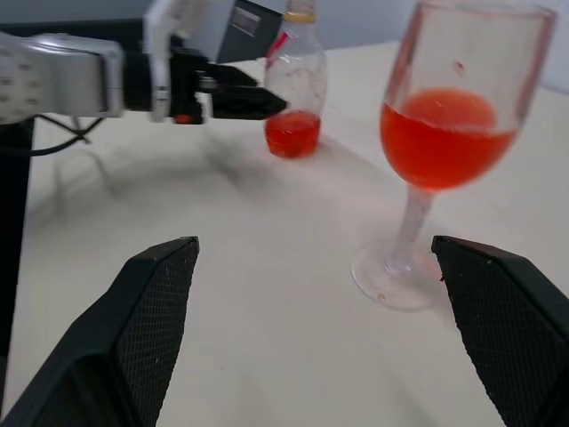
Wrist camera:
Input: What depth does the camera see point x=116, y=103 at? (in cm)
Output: 28.8
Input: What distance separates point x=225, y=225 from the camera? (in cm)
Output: 30.4
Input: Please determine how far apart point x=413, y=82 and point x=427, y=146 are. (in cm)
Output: 3.1
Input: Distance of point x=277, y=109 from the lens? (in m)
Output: 0.347
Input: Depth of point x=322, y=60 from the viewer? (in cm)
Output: 34.6
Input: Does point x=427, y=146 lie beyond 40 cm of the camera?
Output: No.
